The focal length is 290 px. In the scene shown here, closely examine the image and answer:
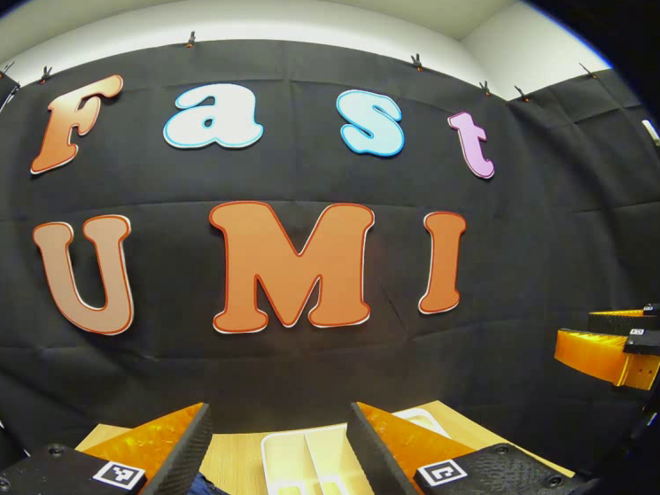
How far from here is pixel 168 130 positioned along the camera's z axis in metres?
0.56

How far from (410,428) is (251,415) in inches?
28.07

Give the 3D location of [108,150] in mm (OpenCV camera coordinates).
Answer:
(-527, -301, 509)

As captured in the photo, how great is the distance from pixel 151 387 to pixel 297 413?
413 millimetres

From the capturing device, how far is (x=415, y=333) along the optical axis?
29.76 inches

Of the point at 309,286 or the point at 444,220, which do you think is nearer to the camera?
the point at 309,286

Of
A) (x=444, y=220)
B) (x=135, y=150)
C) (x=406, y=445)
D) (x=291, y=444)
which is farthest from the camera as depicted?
(x=444, y=220)

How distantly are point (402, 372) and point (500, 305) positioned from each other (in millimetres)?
463

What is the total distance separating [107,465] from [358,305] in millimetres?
662

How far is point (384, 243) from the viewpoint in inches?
28.00

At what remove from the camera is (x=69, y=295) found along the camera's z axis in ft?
1.49

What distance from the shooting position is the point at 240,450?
1.821ft

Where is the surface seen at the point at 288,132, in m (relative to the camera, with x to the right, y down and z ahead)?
(-0.091, -0.330, 0.654)

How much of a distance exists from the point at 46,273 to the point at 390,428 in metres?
0.79

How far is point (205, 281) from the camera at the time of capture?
57.7cm

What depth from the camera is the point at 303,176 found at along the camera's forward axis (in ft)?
2.16

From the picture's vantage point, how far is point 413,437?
96 mm

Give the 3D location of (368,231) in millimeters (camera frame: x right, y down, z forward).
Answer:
(95, -45, 696)

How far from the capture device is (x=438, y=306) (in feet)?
2.54

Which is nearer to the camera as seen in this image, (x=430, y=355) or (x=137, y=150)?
(x=137, y=150)

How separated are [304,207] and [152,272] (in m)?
0.39

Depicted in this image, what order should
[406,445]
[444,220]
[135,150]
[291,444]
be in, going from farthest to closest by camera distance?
1. [444,220]
2. [135,150]
3. [291,444]
4. [406,445]
